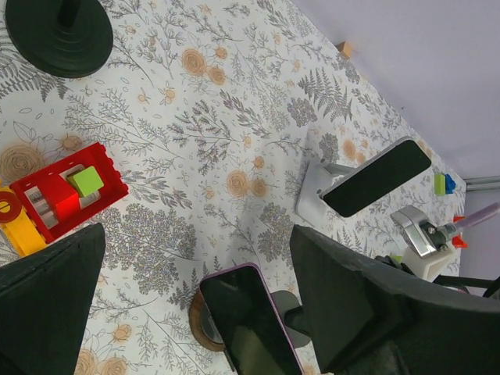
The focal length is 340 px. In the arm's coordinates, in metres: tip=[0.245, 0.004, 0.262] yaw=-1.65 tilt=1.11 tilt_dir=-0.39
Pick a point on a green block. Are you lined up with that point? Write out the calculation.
Green block: pixel (84, 180)
Going straight down, the gripper lands at: (74, 237)
Gap right in the image ≈ 0.000 m
Gap up in the image ≈ 0.058 m
Image right, in the arm's axes = (cos(yaw), sin(yaw)) = (cos(-1.65), sin(-1.65)) = (-0.079, -0.997)
Image up, in the arm's axes = (-sin(yaw), cos(yaw)) = (0.997, -0.079)
Move = gap right × image right + gap up × image up = 0.000 × (-0.079, -0.997) + 0.058 × (0.997, -0.079) = (0.058, -0.005) m
Target = tip + move = (0.245, 0.004) + (0.058, -0.005) = (0.303, -0.001) m
Length of the move = √(0.058² + (-0.005)²) = 0.058 m
Lined up (within 0.02 m)? 0.058 ≥ 0.02, so no
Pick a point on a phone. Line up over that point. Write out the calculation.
Phone: pixel (250, 327)
Going straight down, the gripper lands at: (74, 237)
Gap right in the image ≈ 0.167 m
Gap up in the image ≈ -0.095 m
Image right, in the arm's axes = (cos(yaw), sin(yaw)) = (cos(-1.65), sin(-1.65)) = (-0.079, -0.997)
Image up, in the arm's axes = (-sin(yaw), cos(yaw)) = (0.997, -0.079)
Move = gap right × image right + gap up × image up = 0.167 × (-0.079, -0.997) + (-0.095) × (0.997, -0.079) = (-0.108, -0.159) m
Target = tip + move = (0.245, 0.004) + (-0.108, -0.159) = (0.137, -0.155) m
Length of the move = √((-0.108)² + (-0.159)²) = 0.192 m
Lined up to begin with (within 0.02 m)? 0.192 ≥ 0.02, so no
